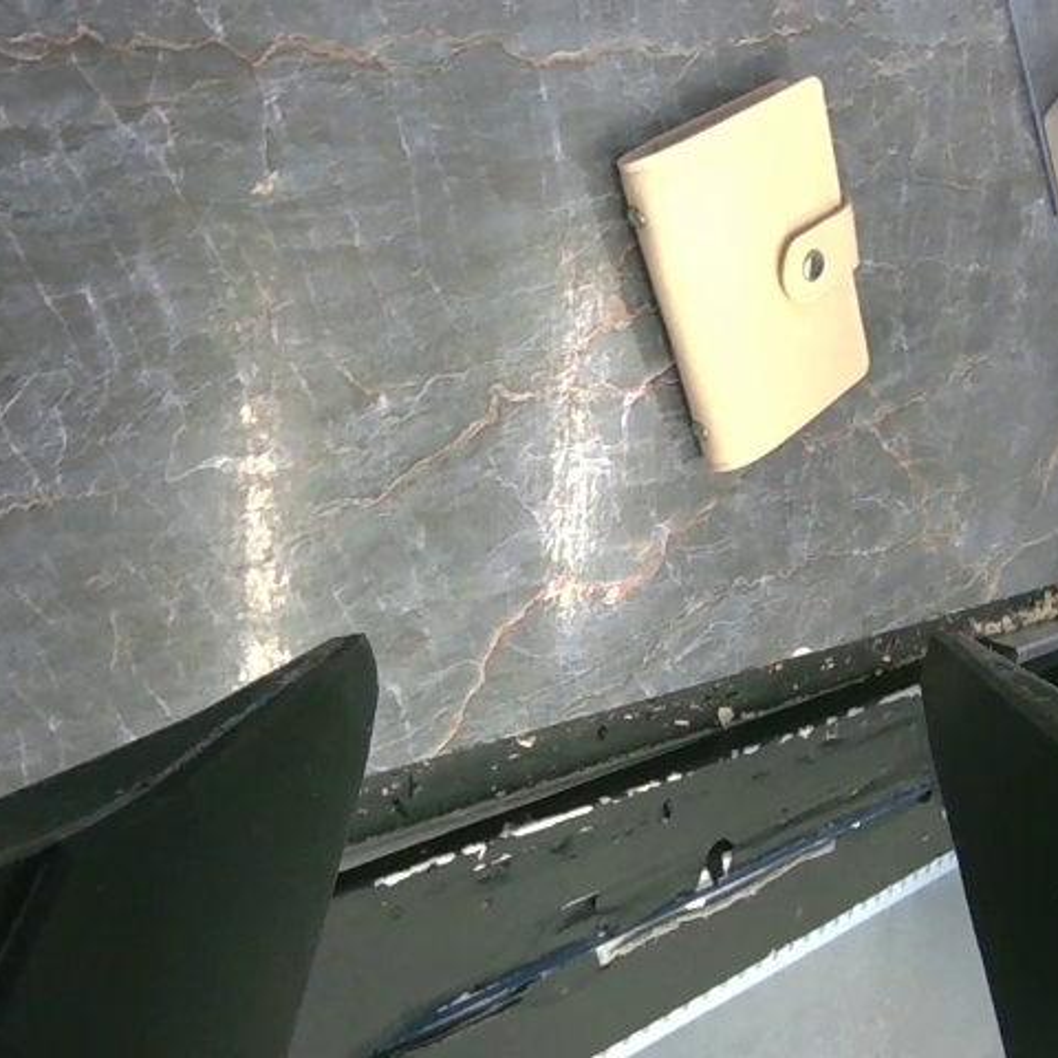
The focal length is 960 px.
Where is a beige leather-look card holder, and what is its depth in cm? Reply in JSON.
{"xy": [743, 225], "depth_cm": 28.8}
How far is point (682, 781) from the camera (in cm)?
36.8
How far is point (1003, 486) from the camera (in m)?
0.464
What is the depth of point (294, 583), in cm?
24.7
